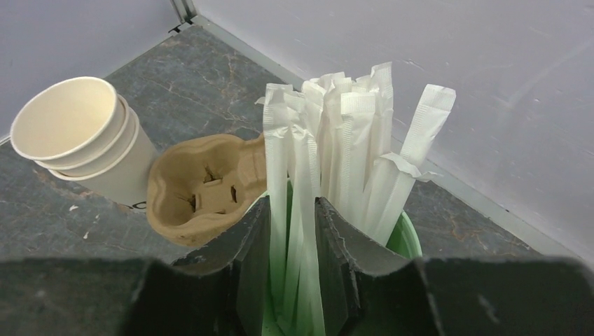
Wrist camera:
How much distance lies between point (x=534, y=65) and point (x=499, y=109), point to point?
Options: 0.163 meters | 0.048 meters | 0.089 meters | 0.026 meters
0.048 meters
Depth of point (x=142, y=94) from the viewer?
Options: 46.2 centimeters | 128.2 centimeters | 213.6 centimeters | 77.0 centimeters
46.2 centimeters
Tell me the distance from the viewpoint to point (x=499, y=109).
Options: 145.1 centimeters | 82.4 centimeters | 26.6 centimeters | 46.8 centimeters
26.6 centimeters
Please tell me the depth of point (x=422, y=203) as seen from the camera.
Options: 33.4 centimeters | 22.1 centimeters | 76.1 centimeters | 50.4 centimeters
33.4 centimeters
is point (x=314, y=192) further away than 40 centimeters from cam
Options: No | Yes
No
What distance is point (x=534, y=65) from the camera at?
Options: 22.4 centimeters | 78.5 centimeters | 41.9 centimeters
22.4 centimeters
